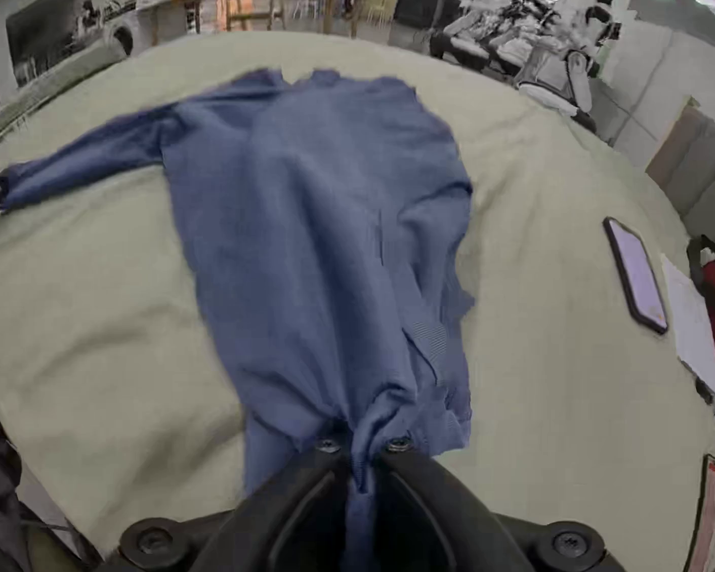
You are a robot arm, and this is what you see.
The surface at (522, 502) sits 0.108 m from the camera.
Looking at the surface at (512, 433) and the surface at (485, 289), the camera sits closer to the surface at (512, 433).
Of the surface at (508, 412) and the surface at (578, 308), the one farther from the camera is the surface at (578, 308).
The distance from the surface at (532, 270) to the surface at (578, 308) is 0.054 m.
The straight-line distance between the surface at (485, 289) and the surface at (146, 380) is 0.214 m.
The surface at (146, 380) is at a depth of 0.118 m.
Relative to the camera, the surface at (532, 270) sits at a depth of 0.205 m.
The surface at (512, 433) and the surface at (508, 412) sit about 0.013 m from each other.
